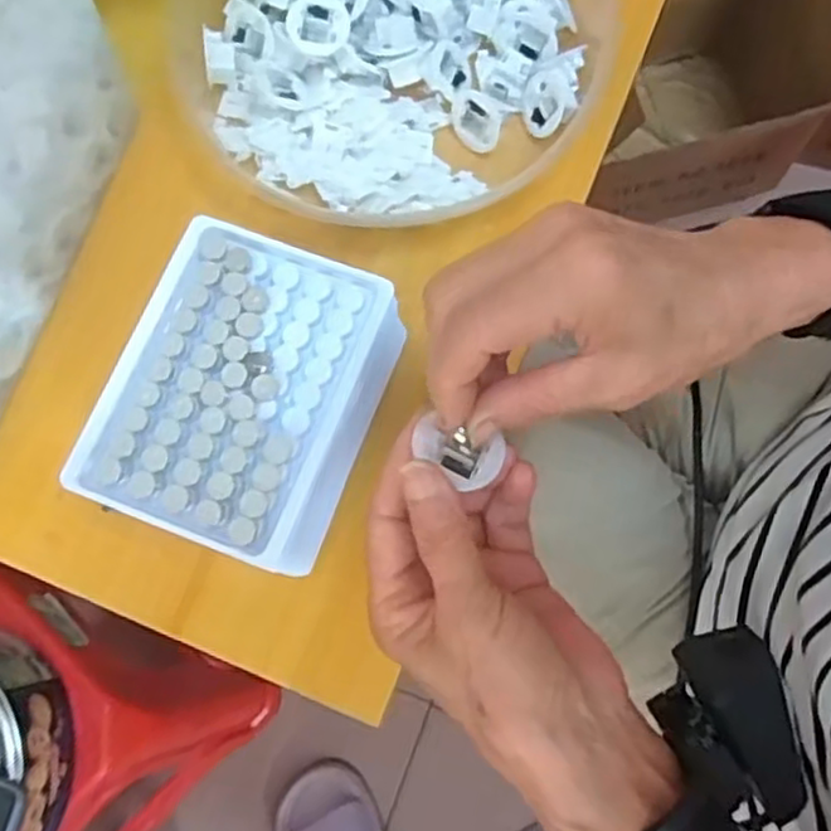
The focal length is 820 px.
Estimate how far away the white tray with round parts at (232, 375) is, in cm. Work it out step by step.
Edges: (299, 248), (182, 538)
True size: about 14.1 cm
Size in the image = sqrt((299 - 182)^2 + (538 - 248)^2) = 313 px
Distance from the camera = focal length * true size / size in the image = 820 * 14.1 / 313 = 36.9 cm
